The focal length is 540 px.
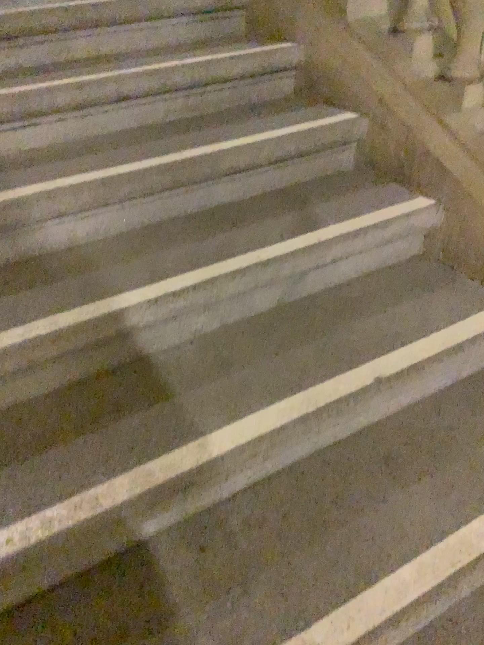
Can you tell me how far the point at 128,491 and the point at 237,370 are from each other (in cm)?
35

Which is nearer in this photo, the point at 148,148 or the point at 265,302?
the point at 265,302

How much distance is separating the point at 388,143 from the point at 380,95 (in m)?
0.13

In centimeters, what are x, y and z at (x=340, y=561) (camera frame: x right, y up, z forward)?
(17, -43, 94)

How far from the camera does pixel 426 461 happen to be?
3.62 ft

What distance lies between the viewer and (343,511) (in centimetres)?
102

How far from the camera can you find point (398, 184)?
1498 millimetres

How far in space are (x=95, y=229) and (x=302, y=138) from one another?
61 cm

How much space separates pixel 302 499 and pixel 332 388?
224 mm

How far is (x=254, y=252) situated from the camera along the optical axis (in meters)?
1.23

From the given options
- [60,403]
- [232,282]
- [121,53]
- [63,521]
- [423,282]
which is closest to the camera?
[63,521]

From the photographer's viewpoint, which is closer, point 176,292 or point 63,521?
point 63,521

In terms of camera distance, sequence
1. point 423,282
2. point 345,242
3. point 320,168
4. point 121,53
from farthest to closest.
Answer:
1. point 121,53
2. point 320,168
3. point 423,282
4. point 345,242

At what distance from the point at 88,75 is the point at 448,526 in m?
1.40

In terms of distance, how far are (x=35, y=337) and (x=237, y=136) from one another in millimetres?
778

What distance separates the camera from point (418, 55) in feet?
4.80

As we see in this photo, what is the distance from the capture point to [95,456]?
0.96 metres

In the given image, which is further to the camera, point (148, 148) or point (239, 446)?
point (148, 148)

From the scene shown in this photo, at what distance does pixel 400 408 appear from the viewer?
4.04 ft

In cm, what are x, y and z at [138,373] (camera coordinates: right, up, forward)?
(-22, -12, 115)

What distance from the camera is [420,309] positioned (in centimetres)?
127

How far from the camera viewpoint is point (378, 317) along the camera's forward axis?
4.15 ft

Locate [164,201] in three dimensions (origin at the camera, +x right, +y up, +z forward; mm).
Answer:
(-197, 292, 1370)
